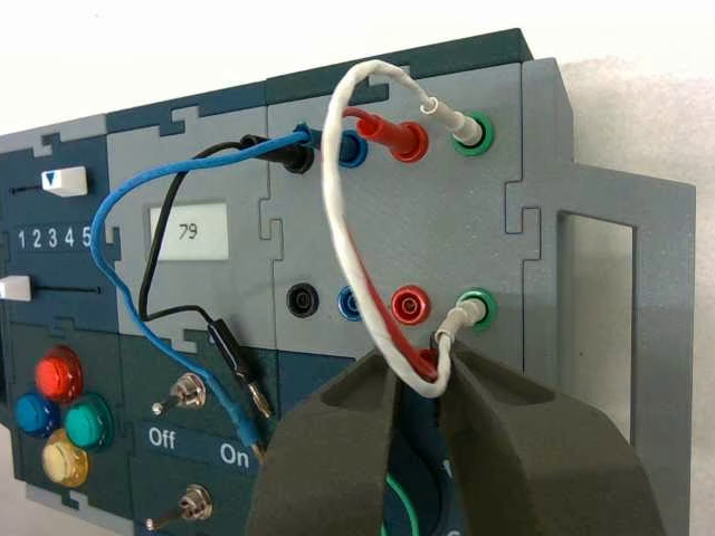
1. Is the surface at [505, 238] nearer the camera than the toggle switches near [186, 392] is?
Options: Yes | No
Yes
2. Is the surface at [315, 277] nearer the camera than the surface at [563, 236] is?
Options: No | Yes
No
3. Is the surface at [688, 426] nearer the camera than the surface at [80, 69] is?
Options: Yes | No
Yes
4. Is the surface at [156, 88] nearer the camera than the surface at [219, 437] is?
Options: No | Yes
No
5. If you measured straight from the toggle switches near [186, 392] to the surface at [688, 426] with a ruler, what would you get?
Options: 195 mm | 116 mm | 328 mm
195 mm
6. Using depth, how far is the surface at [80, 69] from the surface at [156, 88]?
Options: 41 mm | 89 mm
89 mm
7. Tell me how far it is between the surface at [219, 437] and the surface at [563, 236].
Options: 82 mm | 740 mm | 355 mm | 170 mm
170 mm
